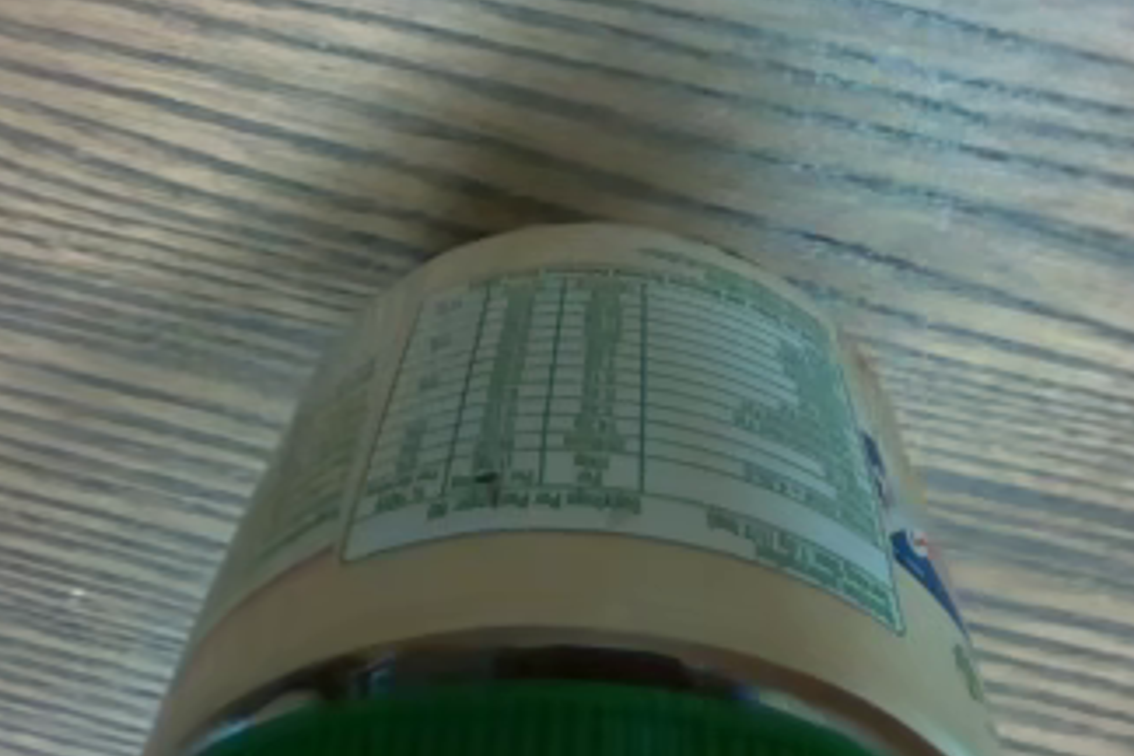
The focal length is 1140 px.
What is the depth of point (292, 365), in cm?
15.4
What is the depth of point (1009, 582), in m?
0.154
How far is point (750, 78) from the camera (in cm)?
14.3
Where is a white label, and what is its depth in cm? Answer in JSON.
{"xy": [617, 397], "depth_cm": 8.5}
